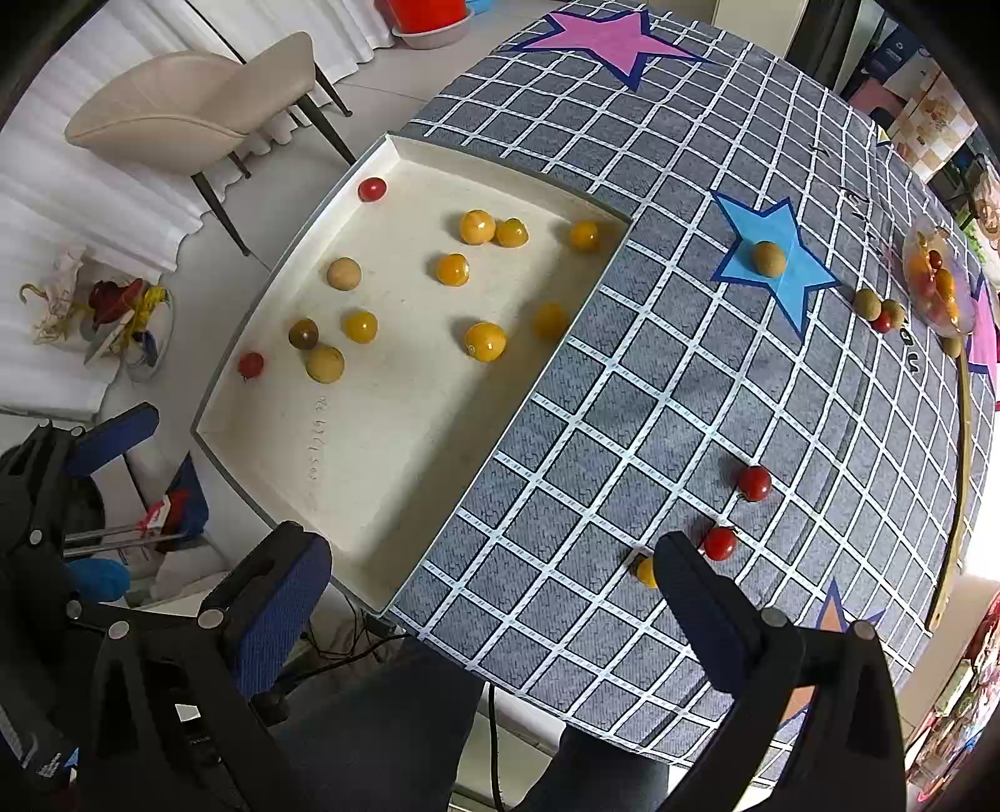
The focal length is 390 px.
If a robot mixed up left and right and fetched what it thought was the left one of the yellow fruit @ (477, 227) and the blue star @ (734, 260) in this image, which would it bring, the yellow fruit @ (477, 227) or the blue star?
The blue star
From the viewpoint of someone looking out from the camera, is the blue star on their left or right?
Right
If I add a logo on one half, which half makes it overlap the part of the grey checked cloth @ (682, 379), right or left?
Right
